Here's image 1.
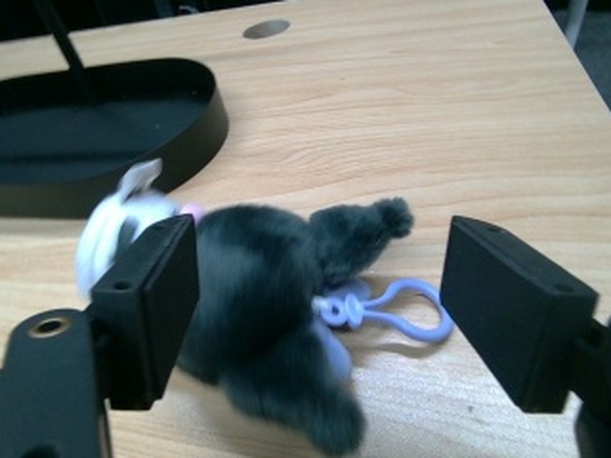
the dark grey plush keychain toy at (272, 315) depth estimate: 13.1 centimeters.
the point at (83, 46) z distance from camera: 49.9 centimeters.
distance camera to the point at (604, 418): 6.4 centimeters.
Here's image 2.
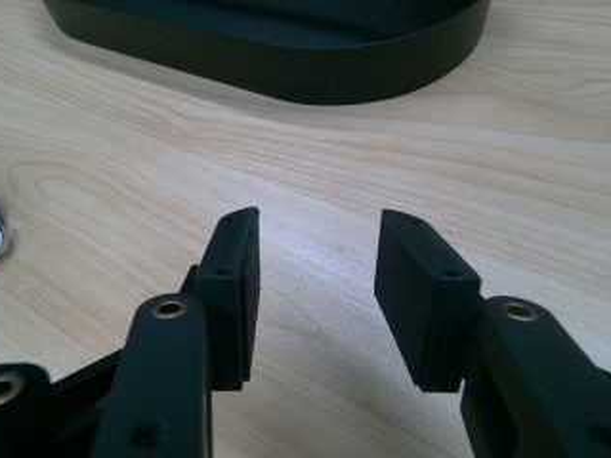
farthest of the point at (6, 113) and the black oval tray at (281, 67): The point at (6, 113).
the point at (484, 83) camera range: 19.6 centimeters.
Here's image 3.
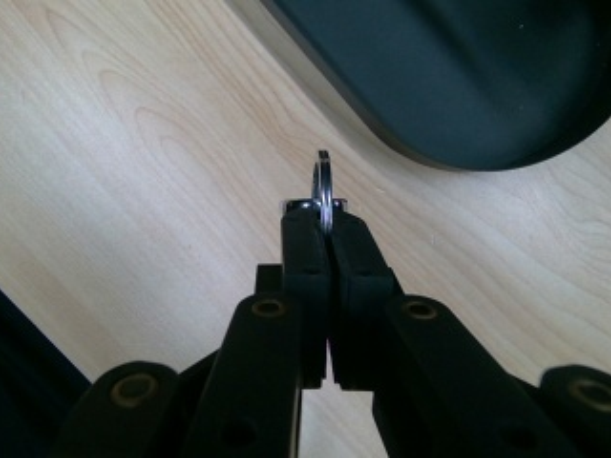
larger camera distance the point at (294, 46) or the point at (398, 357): The point at (294, 46).
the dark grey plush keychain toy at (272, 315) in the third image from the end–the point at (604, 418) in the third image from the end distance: 8.7 centimeters.
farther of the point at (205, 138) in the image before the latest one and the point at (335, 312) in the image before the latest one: The point at (205, 138) in the image before the latest one.
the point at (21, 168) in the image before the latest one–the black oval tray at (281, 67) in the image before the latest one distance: 13.4 centimeters.
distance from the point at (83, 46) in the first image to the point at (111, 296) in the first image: 55.1 centimeters.
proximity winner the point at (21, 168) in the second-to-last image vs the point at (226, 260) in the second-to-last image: The point at (226, 260) in the second-to-last image.
